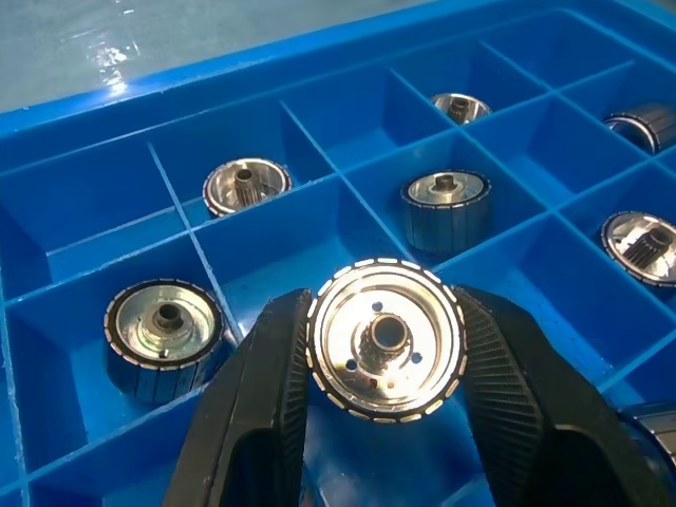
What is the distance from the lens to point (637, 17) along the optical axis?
19.3 centimetres

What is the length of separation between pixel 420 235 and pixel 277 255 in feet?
0.189

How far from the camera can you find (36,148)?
5.55 inches

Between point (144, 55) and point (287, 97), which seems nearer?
point (287, 97)

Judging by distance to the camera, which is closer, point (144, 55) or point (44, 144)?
point (44, 144)

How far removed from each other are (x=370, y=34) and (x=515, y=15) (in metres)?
0.083

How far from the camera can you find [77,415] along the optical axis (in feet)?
0.435

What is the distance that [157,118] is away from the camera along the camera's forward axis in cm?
15.6

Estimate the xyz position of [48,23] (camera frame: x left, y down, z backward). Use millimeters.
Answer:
(216, -174, -314)

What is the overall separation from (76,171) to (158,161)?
2.9 cm

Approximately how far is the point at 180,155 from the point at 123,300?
6.6cm

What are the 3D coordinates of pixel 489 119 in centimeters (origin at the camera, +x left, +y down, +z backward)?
(-6.8, -5.7, -17.8)

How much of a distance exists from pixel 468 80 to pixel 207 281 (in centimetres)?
17.1

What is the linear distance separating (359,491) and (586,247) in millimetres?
110

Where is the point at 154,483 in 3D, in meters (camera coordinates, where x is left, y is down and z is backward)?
(0.053, 0.069, -0.123)

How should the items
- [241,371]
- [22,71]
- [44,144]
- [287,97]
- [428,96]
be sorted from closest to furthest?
[241,371]
[44,144]
[287,97]
[428,96]
[22,71]

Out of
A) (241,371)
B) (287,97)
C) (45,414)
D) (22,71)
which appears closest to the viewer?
(241,371)

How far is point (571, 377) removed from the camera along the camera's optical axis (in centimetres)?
6.4

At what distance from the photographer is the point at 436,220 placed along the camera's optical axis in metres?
0.159

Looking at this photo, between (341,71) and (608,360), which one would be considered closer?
(608,360)

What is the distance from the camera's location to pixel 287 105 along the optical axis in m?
0.180

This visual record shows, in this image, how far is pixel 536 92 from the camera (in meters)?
0.196

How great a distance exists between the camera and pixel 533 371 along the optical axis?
6.6cm
